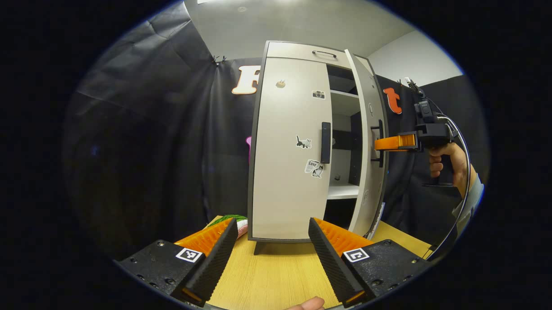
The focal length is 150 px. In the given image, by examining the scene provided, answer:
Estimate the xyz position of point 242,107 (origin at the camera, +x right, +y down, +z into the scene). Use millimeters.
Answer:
(-214, -344, 864)

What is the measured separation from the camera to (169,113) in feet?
1.612

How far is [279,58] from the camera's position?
458 millimetres

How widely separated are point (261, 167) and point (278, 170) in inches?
2.19

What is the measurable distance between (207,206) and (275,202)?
65.8 centimetres

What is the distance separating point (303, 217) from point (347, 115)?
0.661 metres

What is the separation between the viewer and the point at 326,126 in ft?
1.364

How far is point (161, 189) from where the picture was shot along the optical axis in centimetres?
47.1

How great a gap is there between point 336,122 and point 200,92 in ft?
2.751

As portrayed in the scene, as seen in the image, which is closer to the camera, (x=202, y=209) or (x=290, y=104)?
(x=290, y=104)

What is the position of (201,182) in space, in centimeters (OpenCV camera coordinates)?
(-49.4, 20.8, 85.0)

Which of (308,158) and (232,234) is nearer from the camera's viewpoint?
(232,234)

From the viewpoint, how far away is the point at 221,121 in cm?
86.1

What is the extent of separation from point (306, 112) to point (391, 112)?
82.7 cm

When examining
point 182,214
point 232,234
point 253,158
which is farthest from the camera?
point 182,214

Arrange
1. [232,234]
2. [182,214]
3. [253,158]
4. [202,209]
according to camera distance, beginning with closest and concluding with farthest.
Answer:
[232,234], [253,158], [182,214], [202,209]

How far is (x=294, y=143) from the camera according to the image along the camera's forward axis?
0.448 m

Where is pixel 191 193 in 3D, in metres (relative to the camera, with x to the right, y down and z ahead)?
(-0.501, 0.256, 0.723)

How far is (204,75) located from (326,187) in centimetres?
98.5

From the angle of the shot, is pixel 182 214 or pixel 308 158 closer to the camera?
pixel 308 158

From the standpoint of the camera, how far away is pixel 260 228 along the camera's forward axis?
1.482ft

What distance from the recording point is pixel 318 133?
17.75 inches

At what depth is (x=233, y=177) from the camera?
2.863ft
